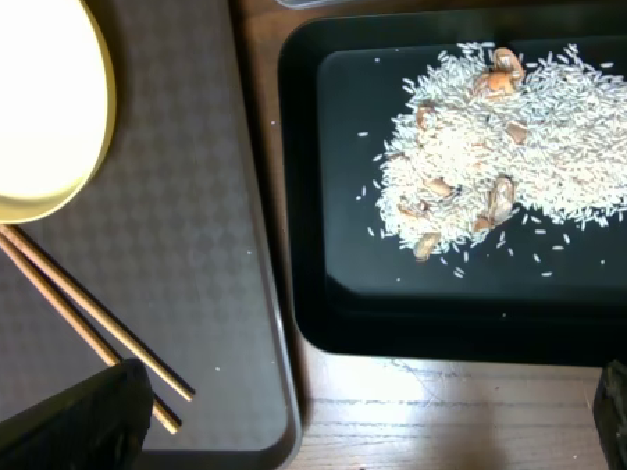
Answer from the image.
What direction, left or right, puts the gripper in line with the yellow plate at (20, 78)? Confirmed: left.
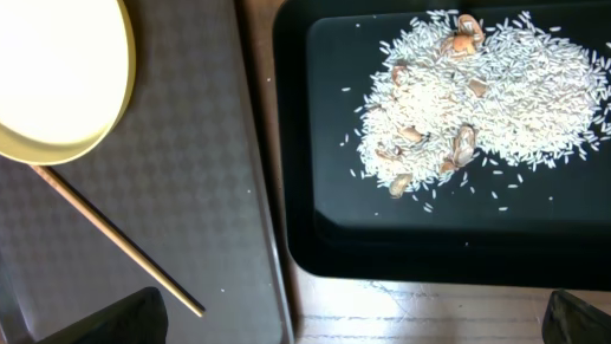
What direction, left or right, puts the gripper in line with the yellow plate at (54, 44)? Confirmed: left.
